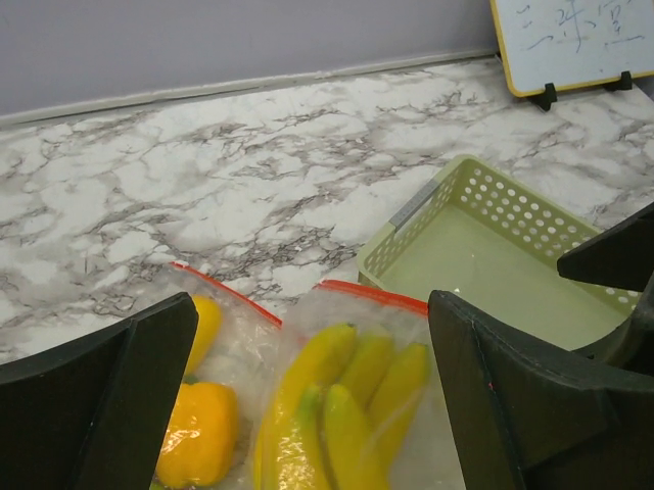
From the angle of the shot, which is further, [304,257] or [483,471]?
[304,257]

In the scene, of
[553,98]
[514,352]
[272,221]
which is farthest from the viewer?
[553,98]

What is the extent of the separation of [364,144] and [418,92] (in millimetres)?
157

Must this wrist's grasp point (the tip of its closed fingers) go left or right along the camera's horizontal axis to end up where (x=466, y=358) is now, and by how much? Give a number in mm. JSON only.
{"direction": "right", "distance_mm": 45}

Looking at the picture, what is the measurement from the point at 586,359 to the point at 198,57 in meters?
0.668

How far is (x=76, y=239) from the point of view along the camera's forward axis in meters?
0.480

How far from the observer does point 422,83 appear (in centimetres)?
66.4

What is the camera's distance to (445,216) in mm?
514

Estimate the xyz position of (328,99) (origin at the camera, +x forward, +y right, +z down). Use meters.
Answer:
(0.633, -0.003, -0.239)

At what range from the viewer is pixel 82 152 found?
555 millimetres

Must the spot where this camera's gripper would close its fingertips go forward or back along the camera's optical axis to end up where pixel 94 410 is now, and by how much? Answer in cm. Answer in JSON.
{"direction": "back", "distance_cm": 6.5}

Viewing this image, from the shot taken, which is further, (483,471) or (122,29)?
(122,29)

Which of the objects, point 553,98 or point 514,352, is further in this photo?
point 553,98

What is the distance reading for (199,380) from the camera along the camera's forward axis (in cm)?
39.8

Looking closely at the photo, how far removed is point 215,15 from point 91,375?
2.018 ft

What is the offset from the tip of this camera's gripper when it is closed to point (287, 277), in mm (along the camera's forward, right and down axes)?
(314, -42, 12)

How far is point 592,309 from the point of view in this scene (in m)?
0.452

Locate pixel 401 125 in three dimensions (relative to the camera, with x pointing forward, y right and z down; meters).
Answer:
(0.608, 0.107, -0.191)

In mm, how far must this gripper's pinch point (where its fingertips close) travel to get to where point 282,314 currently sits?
298

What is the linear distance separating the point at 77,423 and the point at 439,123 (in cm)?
62.2

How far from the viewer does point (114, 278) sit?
0.454 meters

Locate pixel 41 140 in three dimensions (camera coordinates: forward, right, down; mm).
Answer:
(566, -413, -158)

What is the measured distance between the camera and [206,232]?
49.2cm

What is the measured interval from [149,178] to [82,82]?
0.209 meters

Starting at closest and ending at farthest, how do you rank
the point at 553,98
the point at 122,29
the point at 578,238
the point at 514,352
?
the point at 514,352, the point at 578,238, the point at 122,29, the point at 553,98

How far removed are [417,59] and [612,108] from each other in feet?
1.081

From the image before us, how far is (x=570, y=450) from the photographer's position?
0.210 feet
